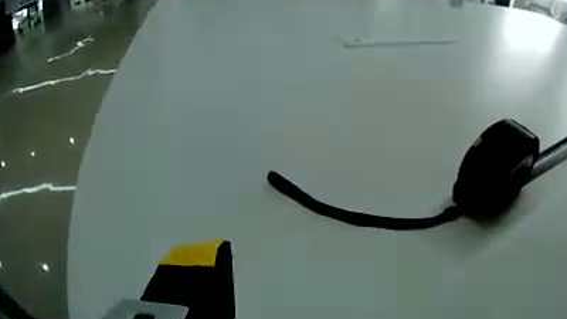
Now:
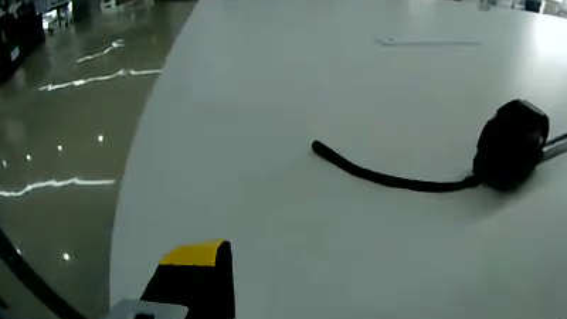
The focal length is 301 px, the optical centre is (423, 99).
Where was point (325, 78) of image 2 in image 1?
[285, 88]
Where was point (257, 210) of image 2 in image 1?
hidden
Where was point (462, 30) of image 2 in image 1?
[434, 28]
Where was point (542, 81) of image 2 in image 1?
[518, 83]
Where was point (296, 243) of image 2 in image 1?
[259, 298]
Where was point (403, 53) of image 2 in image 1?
[371, 55]
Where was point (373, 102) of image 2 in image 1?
[338, 117]
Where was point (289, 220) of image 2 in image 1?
[248, 270]
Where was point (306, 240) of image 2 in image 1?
[269, 295]
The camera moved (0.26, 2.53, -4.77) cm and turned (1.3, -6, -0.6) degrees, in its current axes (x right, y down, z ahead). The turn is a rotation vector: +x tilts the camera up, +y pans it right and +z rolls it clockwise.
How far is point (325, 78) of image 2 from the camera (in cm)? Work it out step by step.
Same point in image 1: (285, 88)
Lens distortion: too large to triangulate
Depth ~ 46.7 cm
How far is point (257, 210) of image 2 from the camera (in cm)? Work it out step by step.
Same point in image 1: hidden, so can't triangulate
Depth ~ 22.3 cm
